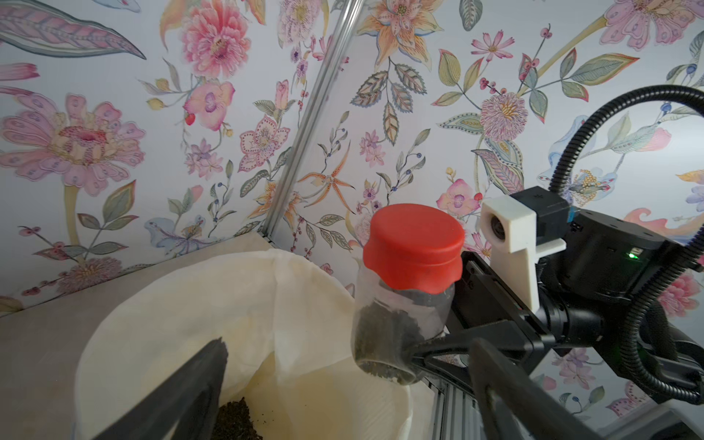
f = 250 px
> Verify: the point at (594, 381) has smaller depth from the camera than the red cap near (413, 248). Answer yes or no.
No
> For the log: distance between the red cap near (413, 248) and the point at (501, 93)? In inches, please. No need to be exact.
About 22 in
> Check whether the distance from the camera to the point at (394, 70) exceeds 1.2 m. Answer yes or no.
No
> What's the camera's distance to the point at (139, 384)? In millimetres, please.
About 234 mm
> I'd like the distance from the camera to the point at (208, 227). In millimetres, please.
About 656 mm
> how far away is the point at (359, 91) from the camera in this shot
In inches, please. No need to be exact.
About 27 in
